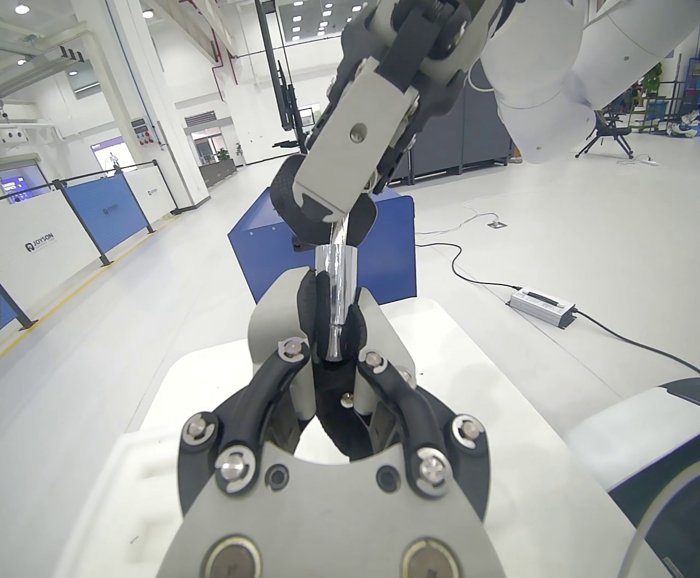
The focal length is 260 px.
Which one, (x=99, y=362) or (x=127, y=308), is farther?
(x=127, y=308)

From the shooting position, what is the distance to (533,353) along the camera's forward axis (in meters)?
1.132

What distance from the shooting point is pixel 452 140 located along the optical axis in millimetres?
3641

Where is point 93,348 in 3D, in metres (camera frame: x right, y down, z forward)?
(-1.761, 0.400, 1.815)

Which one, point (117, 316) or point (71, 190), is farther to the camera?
point (71, 190)

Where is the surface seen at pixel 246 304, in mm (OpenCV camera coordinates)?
(-651, 74, 1930)

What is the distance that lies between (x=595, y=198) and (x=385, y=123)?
3.531m

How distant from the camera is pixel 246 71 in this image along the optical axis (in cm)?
580.3

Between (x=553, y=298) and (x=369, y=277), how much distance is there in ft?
4.015

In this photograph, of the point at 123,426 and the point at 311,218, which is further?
the point at 123,426

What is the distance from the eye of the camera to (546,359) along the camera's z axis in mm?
1096

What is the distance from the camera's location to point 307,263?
0.598 meters

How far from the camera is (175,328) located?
1837mm

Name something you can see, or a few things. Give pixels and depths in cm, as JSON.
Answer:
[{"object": "chrome lock cylinder", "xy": [338, 274], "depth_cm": 11.3}]

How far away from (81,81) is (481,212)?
23.179 feet

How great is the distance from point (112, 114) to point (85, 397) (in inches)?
211.76

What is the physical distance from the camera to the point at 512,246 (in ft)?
6.452

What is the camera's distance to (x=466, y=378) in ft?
1.312
